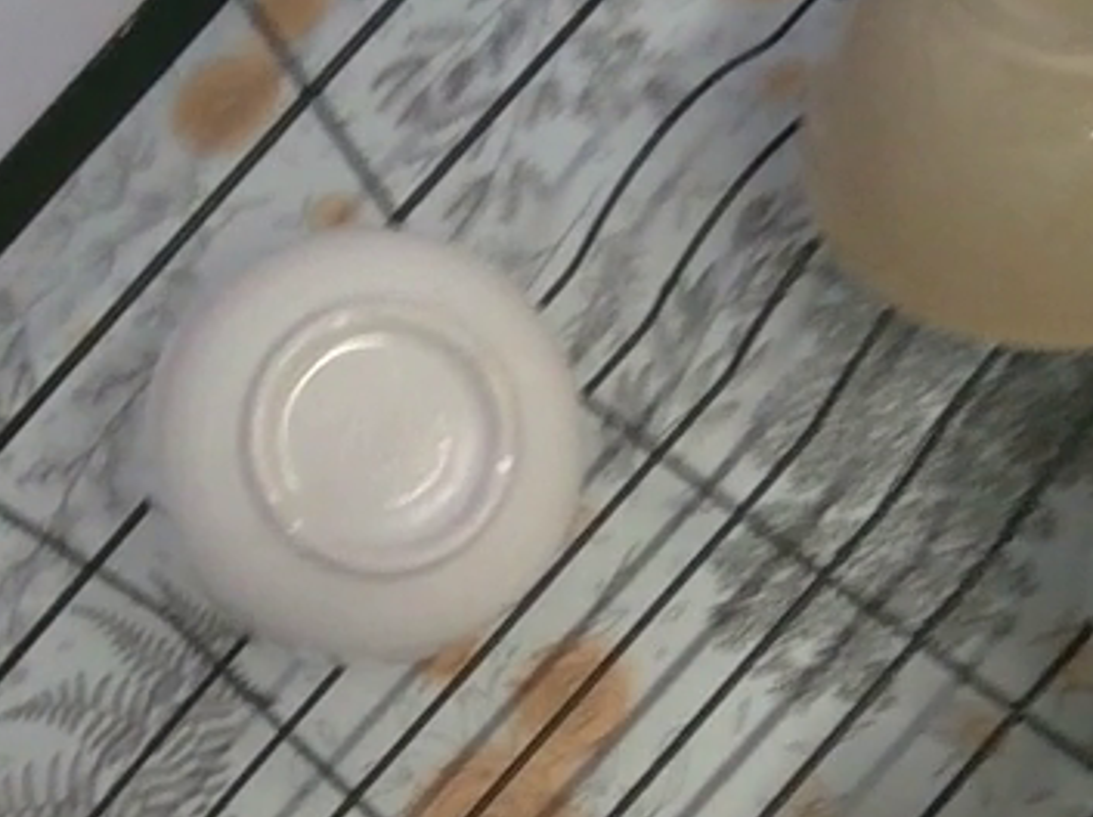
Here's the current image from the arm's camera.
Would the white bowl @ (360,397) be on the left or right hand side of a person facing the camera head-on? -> Right.
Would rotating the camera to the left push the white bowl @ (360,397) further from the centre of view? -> No.
